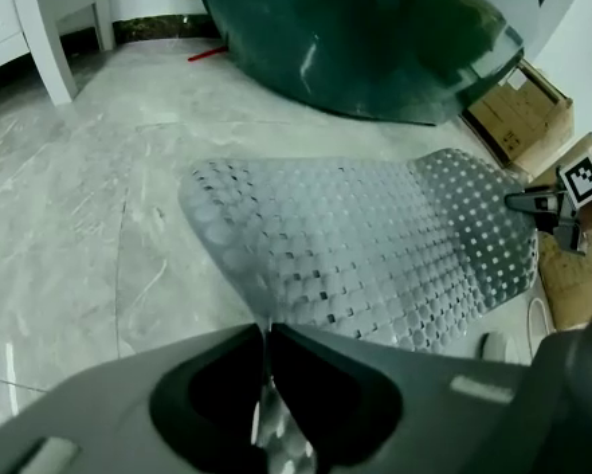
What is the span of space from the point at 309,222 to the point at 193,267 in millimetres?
156

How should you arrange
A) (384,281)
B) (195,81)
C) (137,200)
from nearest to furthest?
(137,200), (384,281), (195,81)

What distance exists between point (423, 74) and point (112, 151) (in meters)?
0.619

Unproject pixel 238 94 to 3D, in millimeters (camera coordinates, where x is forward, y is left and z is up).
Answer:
(362, 116, 307)

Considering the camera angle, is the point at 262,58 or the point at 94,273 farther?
the point at 262,58

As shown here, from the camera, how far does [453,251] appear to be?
35.4cm

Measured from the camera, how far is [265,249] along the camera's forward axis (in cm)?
23.5

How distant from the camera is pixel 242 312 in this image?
0.650 ft

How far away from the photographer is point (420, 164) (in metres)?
0.447

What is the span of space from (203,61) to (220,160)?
0.417m

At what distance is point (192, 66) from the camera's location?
37.6 centimetres

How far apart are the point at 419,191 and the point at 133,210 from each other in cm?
50.4

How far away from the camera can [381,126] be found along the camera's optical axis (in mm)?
478

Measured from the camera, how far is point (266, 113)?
35.5cm

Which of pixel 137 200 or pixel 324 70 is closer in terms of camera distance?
pixel 137 200

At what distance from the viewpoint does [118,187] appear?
20.3cm

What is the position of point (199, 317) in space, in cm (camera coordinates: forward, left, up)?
(18.3, 9.5, -8.3)

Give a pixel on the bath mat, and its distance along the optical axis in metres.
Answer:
[371, 247], 0.287 metres
